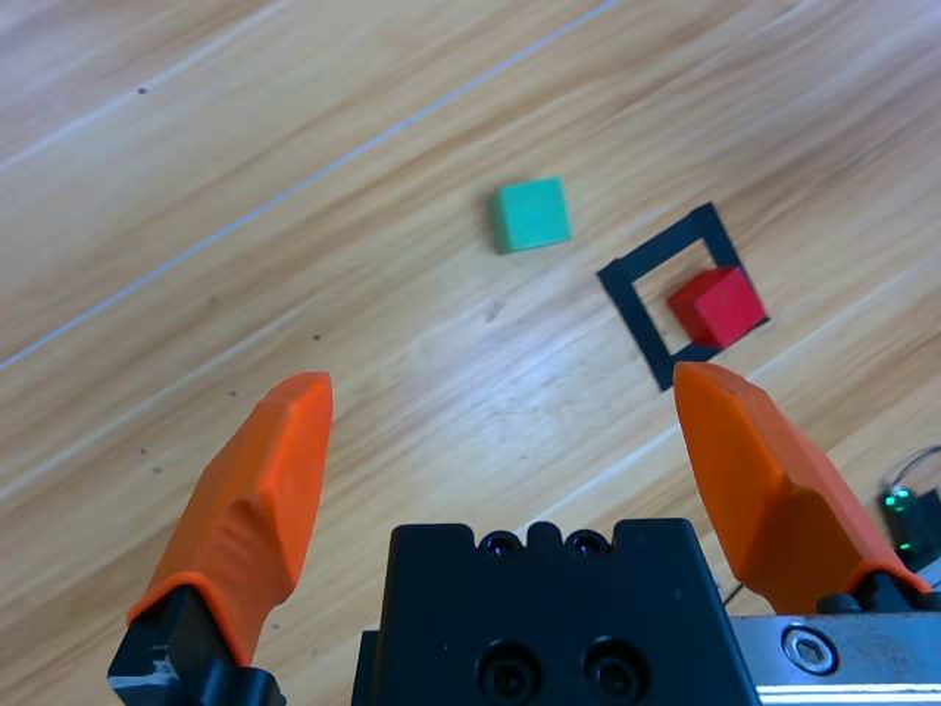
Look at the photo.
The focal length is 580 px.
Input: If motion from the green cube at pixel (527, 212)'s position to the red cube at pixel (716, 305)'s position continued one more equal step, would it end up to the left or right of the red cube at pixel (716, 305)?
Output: right
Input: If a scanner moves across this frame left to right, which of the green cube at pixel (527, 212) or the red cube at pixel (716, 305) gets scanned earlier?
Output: the green cube
